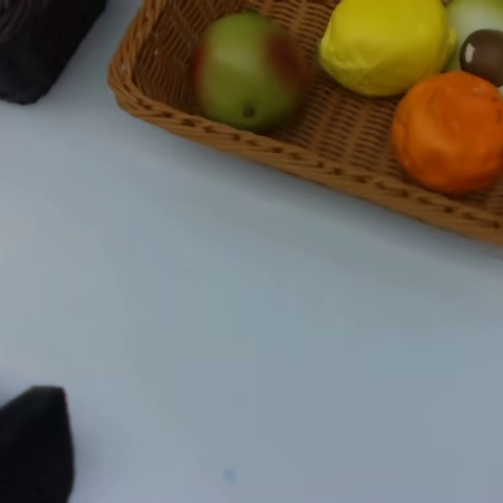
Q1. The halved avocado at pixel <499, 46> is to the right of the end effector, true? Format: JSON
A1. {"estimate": true}

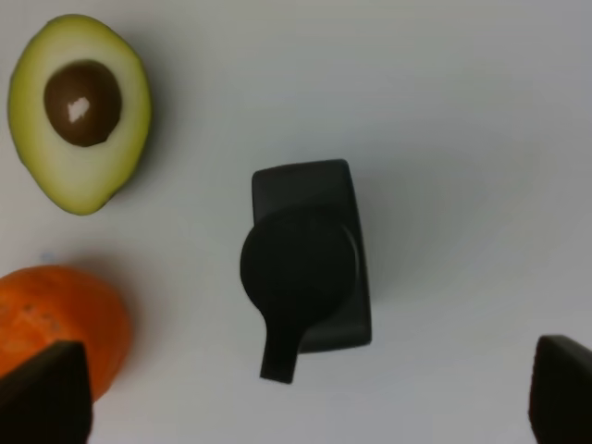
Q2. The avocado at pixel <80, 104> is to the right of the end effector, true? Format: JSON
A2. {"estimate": false}

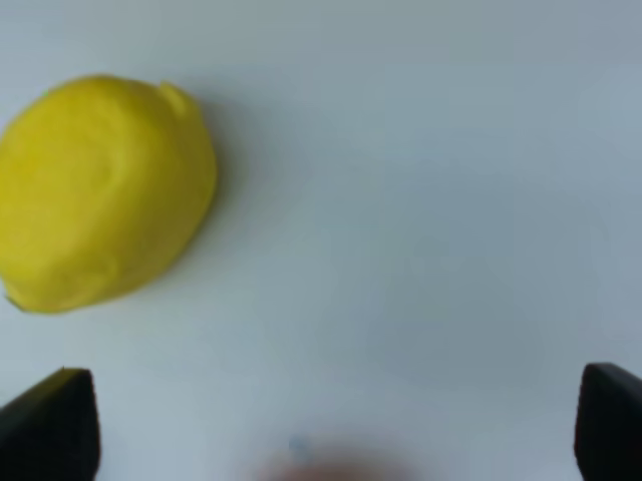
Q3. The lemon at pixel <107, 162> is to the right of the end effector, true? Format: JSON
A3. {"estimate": false}

